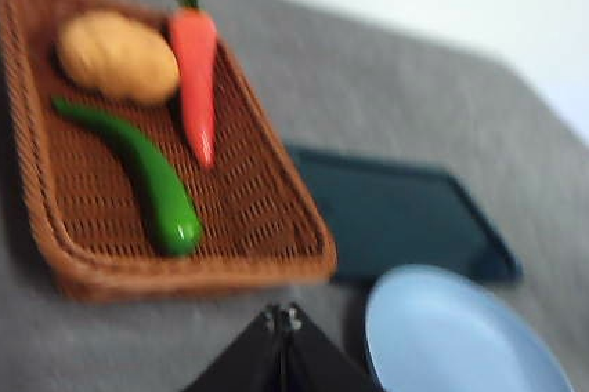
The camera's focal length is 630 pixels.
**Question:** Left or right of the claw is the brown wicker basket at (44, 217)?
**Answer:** left

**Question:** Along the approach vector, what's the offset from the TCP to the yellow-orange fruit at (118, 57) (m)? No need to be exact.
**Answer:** 0.36

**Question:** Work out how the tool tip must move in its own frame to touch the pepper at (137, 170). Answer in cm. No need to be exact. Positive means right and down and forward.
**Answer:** (-10, 6, 29)

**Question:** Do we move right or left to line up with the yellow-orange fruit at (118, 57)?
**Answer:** left

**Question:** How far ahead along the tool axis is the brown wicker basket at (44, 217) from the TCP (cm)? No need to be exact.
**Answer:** 18

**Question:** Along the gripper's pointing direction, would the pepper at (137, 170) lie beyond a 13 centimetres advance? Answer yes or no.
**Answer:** Yes.

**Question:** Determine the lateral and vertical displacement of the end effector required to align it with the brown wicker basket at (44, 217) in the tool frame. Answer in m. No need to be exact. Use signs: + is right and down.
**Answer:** (-0.12, 0.05)

